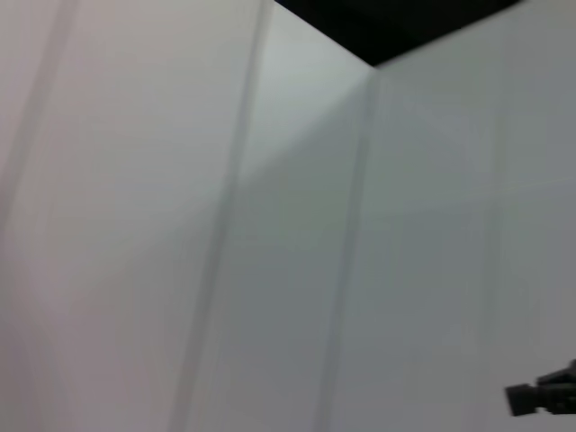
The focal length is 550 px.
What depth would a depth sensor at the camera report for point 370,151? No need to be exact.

Approx. 103 centimeters.

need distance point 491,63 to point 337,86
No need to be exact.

Approx. 26 centimeters.

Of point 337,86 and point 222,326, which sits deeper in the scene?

Point 337,86.

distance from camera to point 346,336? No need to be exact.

Approx. 92 centimeters.

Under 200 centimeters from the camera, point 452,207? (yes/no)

Yes.

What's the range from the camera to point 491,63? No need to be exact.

Approx. 89 centimeters.

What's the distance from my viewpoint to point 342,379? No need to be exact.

Approx. 89 centimeters.

